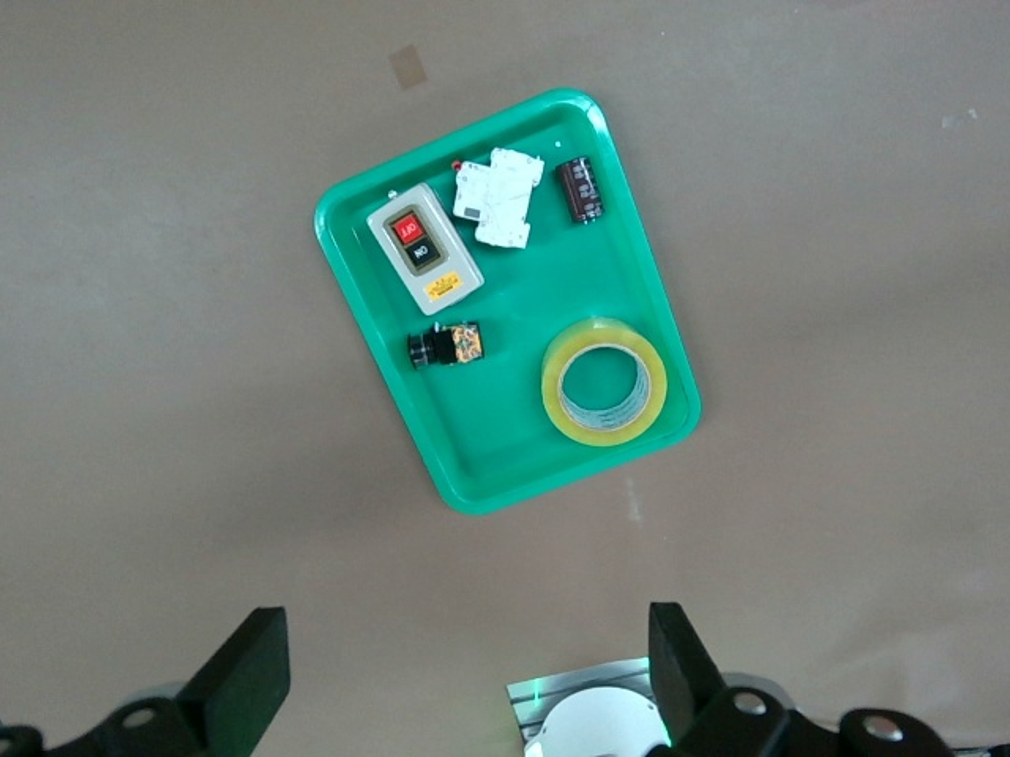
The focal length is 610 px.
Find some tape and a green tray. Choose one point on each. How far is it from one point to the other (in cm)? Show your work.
Tape: pixel (608, 426), depth ≈ 56.5 cm
Green tray: pixel (493, 450), depth ≈ 60.7 cm
Difference across the image ≈ 11.0 cm
Depth difference = 60.7 - 56.5 = 4.2 cm
Total distance = sqrt(difference across the image^2 + depth difference^2) = sqrt(11.0^2 + 4.2^2) = 11.8 cm
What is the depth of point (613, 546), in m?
0.638
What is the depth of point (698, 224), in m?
0.548
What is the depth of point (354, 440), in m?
0.605
